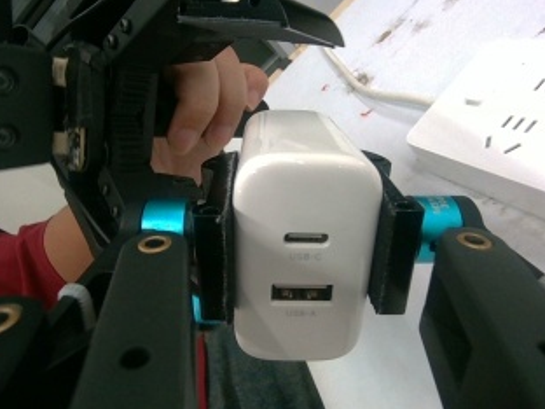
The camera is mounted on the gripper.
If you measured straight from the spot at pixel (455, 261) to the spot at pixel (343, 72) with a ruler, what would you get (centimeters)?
37.0 cm
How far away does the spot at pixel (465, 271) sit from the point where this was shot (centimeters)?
6.9 cm
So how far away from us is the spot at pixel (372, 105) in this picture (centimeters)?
34.2 cm
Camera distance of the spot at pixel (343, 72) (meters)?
0.406 m
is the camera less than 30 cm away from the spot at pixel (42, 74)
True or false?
true
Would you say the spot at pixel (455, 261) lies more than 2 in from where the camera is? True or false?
true
